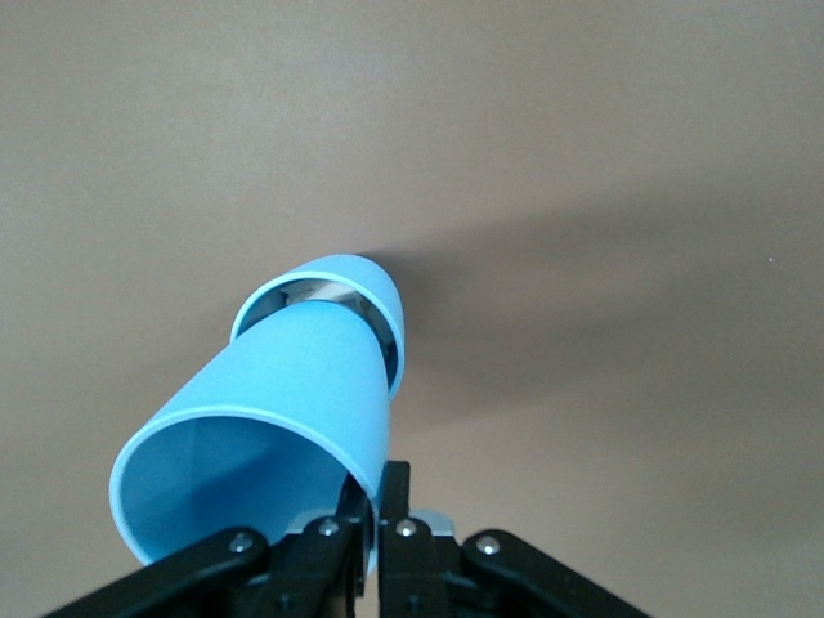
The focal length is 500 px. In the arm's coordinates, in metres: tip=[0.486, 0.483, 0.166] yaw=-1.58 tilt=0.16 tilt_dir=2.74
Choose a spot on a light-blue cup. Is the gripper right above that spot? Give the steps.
Light-blue cup: pixel (255, 444)
Where the gripper would land: (401, 389)
Gap right in the picture ≈ -0.054 m
Gap up in the picture ≈ -0.001 m
Picture right, in the arm's axes = (cos(yaw), sin(yaw)) = (cos(-1.58), sin(-1.58)) = (-0.009, -1.000)
Picture up, in the arm's axes = (-sin(yaw), cos(yaw)) = (1.000, -0.009)
Move = gap right × picture right + gap up × picture up = -0.054 × (-0.009, -1.000) + (-0.001) × (1.000, -0.009) = (-0.001, 0.054) m
Target = tip + move = (0.486, 0.483) + (-0.001, 0.054) = (0.485, 0.537) m
Length of the move = √((-0.001)² + 0.054²) = 0.054 m
Lined up (within 0.02 m)? 0.054 ≥ 0.02, so no
